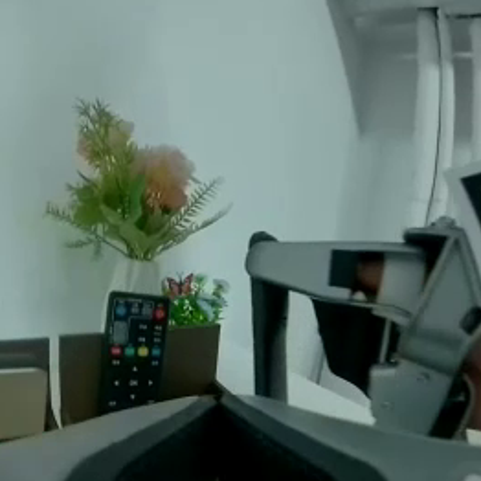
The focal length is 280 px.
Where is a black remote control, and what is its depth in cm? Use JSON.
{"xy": [138, 320], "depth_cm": 20.4}
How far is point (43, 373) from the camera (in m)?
0.127
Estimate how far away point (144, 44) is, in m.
0.371
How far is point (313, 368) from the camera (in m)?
1.194
